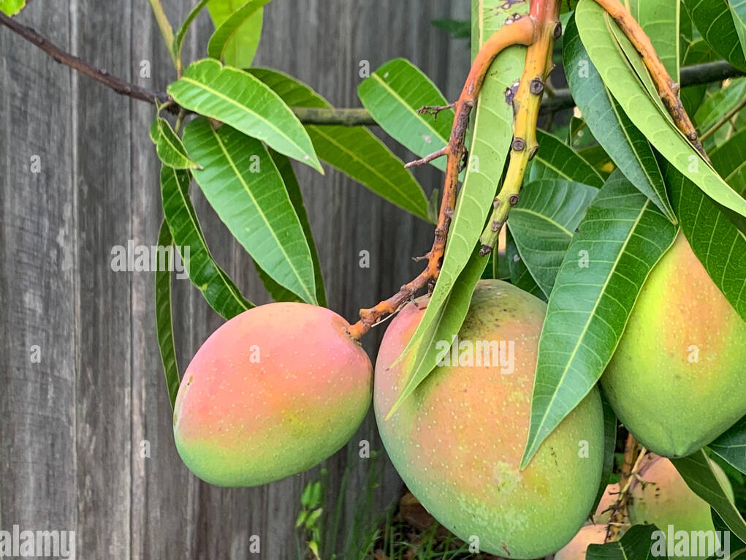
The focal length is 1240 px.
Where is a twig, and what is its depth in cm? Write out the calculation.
Position in the image: (451, 169)
Edges: (360, 338), (519, 18)
Size in pixels = √((519 - 360)² + (338 - 18)²) = 357 px
Actual size ≈ 14.9 cm
Distance = focal length · actual size / size in pixels = 1240 · 14.9 / 357 = 51.8 cm
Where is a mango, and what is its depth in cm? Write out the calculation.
Position in the image: (487, 430)
Edges: (427, 297), (546, 554)
Size in pixels = √((546 - 427)² + (554 - 297)²) = 283 px
Actual size ≈ 12.4 cm
Distance = focal length · actual size / size in pixels = 1240 · 12.4 / 283 = 54.3 cm
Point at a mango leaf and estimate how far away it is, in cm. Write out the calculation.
Position in the image: (595, 298)
Edges: (523, 467), (635, 187)
Size in pixels = √((635 - 523)² + (467 - 187)²) = 302 px
Actual size ≈ 12.6 cm
Distance = focal length · actual size / size in pixels = 1240 · 12.6 / 302 = 51.7 cm
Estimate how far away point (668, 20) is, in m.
0.539
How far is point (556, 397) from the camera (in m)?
0.506
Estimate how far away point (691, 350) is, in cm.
52.0
